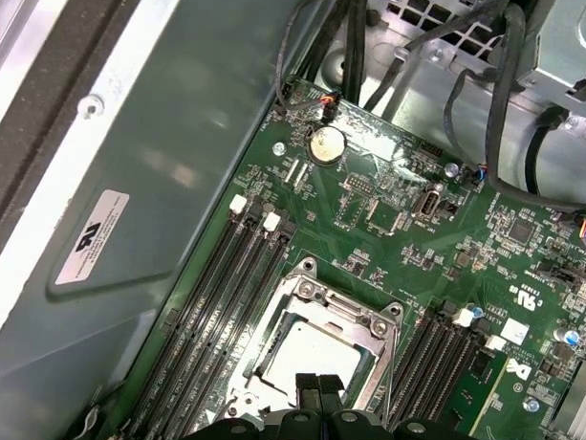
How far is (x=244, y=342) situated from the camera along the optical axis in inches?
8.41

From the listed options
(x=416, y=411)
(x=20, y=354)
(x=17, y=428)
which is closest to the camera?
(x=20, y=354)

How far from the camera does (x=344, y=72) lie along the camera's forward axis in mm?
236

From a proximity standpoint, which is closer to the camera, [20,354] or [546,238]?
[20,354]

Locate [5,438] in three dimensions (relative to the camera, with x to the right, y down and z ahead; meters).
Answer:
(-0.097, 0.073, 0.123)

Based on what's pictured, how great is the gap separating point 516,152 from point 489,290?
0.088 metres

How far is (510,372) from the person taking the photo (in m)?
0.213

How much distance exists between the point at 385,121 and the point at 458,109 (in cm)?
5.2

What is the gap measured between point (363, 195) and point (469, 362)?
0.109 meters

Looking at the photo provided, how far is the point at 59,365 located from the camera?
133 millimetres

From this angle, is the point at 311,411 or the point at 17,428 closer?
the point at 311,411

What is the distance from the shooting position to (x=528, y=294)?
21.6cm

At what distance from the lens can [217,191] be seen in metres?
0.214

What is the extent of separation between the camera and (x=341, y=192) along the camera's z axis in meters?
0.220

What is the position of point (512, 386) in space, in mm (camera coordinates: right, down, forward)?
(125, 95, 212)

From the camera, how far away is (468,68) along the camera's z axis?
0.239 meters

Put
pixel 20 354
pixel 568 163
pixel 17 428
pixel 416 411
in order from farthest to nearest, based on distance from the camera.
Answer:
pixel 568 163
pixel 416 411
pixel 17 428
pixel 20 354

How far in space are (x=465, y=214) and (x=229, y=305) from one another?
0.476 ft

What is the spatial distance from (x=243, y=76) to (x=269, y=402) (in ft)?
0.555

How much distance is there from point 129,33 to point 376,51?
0.673 feet

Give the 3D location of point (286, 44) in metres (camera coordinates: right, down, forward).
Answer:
(-0.003, -0.086, 0.186)

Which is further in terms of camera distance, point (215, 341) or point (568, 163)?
point (568, 163)

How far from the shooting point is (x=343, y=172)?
221 mm
